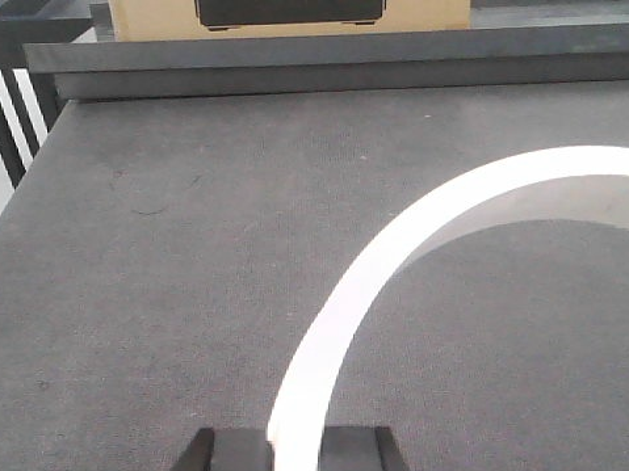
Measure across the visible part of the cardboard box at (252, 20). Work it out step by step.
Real span ≈ 48.5 cm
Edge pixels: (113, 20), (468, 20)
Span in the image = 468 - 113 = 355 px
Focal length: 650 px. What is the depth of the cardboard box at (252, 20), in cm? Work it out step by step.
Depth = focal length * real span / span in the image = 650 * 48.5 / 355 = 88.8 cm
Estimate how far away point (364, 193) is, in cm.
68.0
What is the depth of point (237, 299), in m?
0.549
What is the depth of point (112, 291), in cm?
56.7
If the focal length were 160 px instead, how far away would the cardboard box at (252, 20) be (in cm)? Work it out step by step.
Depth = focal length * real span / span in the image = 160 * 48.5 / 355 = 21.9 cm
